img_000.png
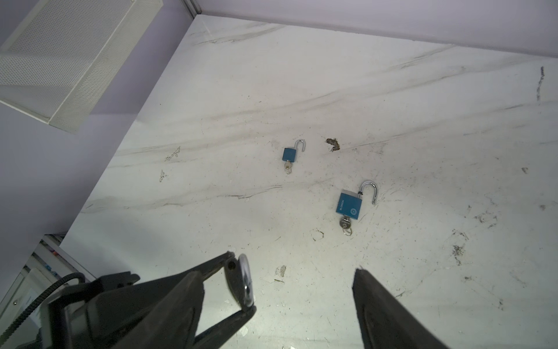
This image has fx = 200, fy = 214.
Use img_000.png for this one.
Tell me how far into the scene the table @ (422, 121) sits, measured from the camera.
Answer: The camera sees the table @ (422, 121) at a depth of 14.7 inches.
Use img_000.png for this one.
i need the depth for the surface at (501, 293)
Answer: Along the camera's viewing axis, the surface at (501, 293) is 11.0 inches out.
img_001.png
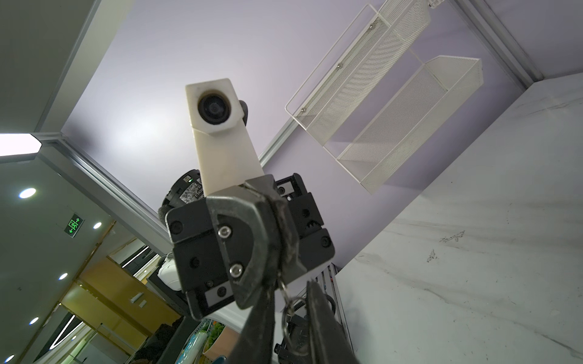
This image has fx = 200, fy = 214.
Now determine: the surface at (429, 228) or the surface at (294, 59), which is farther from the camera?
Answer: Out of the surface at (429, 228) and the surface at (294, 59), the one further from the camera is the surface at (294, 59).
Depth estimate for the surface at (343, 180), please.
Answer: The surface at (343, 180) lies at roughly 24.3 inches from the camera.
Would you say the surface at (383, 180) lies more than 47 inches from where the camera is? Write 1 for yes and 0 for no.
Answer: 0
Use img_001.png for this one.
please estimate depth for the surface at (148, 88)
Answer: The z-distance from the camera to the surface at (148, 88) is 23.5 inches.
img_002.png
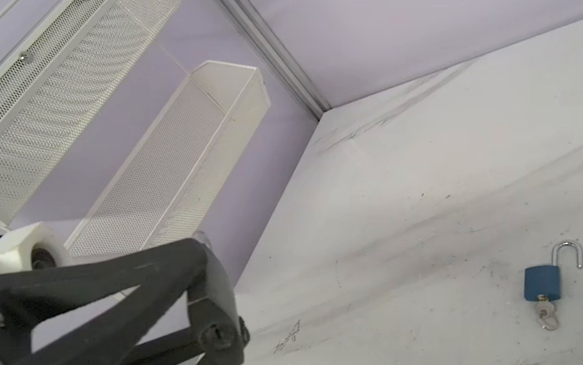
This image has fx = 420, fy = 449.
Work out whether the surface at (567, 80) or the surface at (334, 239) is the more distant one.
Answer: Of the surface at (567, 80) and the surface at (334, 239), the one farther from the camera is the surface at (334, 239).
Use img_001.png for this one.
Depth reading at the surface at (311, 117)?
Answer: The distance between the camera and the surface at (311, 117) comes out to 22.2 inches.
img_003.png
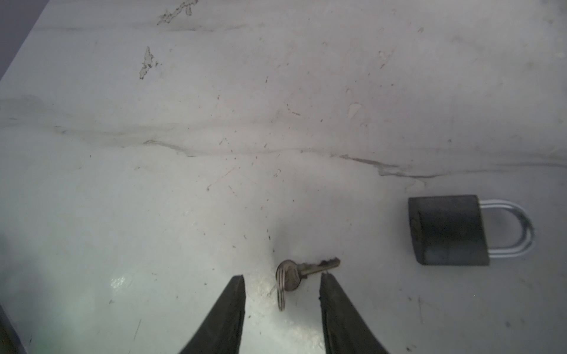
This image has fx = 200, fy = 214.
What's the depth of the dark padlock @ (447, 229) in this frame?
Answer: Seen from the camera, the dark padlock @ (447, 229) lies at a depth of 3.8 inches.
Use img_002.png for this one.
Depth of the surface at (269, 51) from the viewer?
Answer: The surface at (269, 51) appears at a camera distance of 31.2 inches.
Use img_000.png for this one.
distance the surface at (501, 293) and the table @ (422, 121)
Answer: In the real scene, the surface at (501, 293) and the table @ (422, 121) are separated by 10.7 inches, point to point.
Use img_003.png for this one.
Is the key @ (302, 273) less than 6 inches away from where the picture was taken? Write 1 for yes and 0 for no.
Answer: 1
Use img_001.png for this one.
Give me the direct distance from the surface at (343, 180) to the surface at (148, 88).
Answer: The 3D distance between the surface at (343, 180) and the surface at (148, 88) comes to 24.8 inches.
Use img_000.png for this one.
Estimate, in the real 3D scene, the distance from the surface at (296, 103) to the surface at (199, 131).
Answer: Measured point to point, the surface at (296, 103) and the surface at (199, 131) are 9.5 inches apart.
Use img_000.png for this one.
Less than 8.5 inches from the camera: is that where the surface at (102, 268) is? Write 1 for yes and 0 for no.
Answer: 0
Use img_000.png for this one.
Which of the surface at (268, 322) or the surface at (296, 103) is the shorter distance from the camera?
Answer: Of the surface at (268, 322) and the surface at (296, 103), nearest the camera position is the surface at (268, 322).
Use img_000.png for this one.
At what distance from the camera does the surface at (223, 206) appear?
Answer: Along the camera's viewing axis, the surface at (223, 206) is 16.0 inches out.
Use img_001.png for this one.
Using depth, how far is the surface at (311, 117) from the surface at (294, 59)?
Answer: A straight line from the surface at (311, 117) to the surface at (294, 59) would be 6.0 inches long.
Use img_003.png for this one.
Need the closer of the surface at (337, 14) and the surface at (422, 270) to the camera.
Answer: Of the surface at (337, 14) and the surface at (422, 270), the shallower in depth is the surface at (422, 270).
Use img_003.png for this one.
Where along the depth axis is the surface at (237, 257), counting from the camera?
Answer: The surface at (237, 257) sits 5.2 inches from the camera.
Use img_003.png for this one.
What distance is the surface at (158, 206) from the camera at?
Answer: The depth of the surface at (158, 206) is 5.9 inches.
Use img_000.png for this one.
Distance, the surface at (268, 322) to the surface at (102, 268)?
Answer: The surface at (268, 322) and the surface at (102, 268) are 14.8 inches apart.
